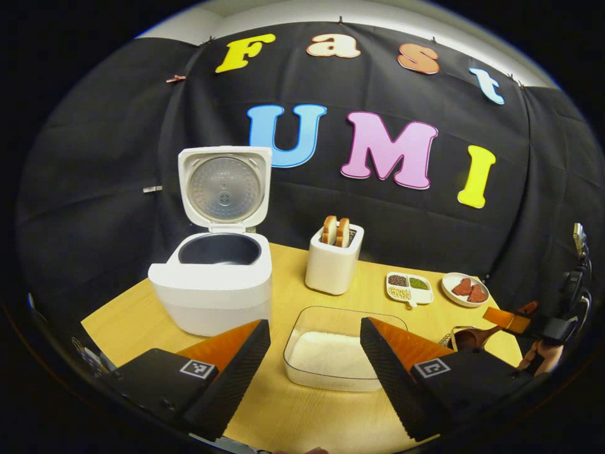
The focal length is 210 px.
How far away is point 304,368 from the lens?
11.17 inches

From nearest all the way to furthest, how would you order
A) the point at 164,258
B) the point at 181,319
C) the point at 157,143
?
the point at 181,319 → the point at 157,143 → the point at 164,258

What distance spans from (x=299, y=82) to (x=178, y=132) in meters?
0.645

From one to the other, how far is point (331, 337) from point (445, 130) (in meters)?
0.877

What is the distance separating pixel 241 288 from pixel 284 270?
37.2 centimetres

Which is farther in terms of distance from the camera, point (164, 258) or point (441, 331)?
point (164, 258)

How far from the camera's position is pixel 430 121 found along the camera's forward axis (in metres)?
0.556

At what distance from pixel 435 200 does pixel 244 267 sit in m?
0.726

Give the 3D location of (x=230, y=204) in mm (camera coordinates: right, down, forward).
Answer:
(-196, -69, 519)

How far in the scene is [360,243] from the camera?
0.535m

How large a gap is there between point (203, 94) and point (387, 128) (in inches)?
34.57

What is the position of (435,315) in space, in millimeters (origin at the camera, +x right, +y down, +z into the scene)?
(369, 281, 423)

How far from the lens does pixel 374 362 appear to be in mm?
97

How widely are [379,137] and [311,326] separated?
727 mm

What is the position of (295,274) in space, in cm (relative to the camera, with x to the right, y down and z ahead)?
(-2.4, 17.3, 63.1)

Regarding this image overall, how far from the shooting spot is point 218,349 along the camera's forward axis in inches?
3.62

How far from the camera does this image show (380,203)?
723 millimetres

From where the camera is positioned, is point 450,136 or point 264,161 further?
point 450,136

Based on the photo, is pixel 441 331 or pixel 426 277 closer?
pixel 441 331

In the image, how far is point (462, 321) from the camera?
37.5 centimetres

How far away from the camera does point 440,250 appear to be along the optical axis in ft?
2.304

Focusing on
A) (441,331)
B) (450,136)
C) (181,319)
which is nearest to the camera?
(181,319)

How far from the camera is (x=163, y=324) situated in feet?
1.117
